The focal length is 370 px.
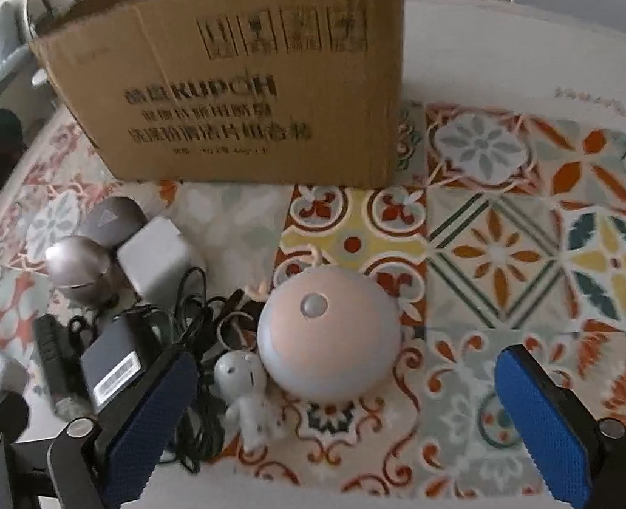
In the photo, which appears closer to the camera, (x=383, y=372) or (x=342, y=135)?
(x=383, y=372)

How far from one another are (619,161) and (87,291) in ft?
1.356

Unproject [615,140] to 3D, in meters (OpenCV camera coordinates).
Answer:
(0.269, -0.102, 0.243)

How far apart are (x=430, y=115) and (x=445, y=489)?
26.5 cm

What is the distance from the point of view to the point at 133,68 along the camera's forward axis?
0.563 feet

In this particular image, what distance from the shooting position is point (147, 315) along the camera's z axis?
0.717 feet

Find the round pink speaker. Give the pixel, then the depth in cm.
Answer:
(330, 333), 16.5 cm

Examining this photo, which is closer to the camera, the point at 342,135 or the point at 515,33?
the point at 342,135

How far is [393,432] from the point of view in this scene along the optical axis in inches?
6.58

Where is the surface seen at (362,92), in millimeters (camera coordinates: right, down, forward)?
(24, -80, 172)

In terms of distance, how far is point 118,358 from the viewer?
17.4 centimetres

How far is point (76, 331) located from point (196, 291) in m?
0.090

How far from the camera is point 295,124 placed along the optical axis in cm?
19.9

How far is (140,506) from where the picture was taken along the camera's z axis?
159 millimetres

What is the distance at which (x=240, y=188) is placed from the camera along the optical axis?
261 millimetres

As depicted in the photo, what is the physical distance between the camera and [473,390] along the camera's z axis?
0.171m

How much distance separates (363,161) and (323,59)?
0.075 meters

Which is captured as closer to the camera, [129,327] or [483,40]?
[129,327]
